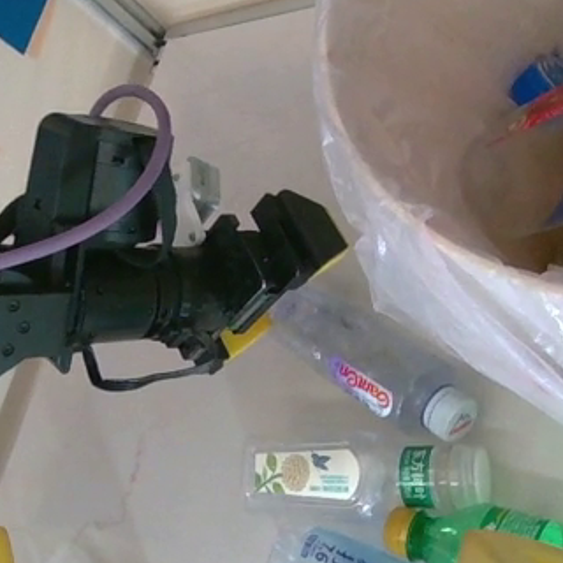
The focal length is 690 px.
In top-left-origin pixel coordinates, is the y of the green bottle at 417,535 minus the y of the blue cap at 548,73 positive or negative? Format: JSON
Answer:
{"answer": "positive"}
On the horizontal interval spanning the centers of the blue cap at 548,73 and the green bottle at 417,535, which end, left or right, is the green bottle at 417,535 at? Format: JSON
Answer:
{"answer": "left"}
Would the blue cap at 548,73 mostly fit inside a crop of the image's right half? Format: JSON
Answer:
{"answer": "yes"}
